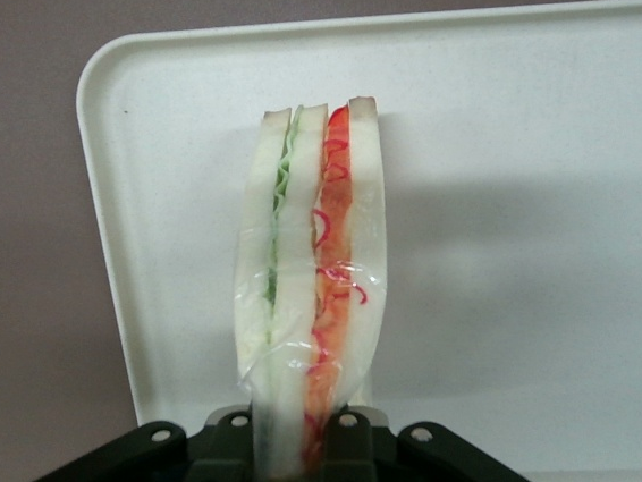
The wrapped triangular sandwich near (x=312, y=273) is how far from the camera in cm? Round it.
That's 13 centimeters.

What's the distance from my viewpoint to pixel (x=219, y=155) in cm? Round it.
That's 22 centimeters.

What depth would a depth sensor at the camera report for pixel (x=560, y=146) in cm? Round it.
Close to 21 centimeters.

Say the depth of pixel (x=27, y=327). Report lengths in cm. Round it.
About 25 centimeters.

Along the viewing direction, how far away is pixel (x=37, y=109) in cm? Round it.
Approximately 22 centimeters.

what is distance of pixel (x=546, y=405) to the camera
Report lengths in cm. Round it.
About 24 centimeters.

Looking at this photo, is pixel (x=488, y=336) farther from the camera than pixel (x=241, y=416)? (yes/no)
Yes.

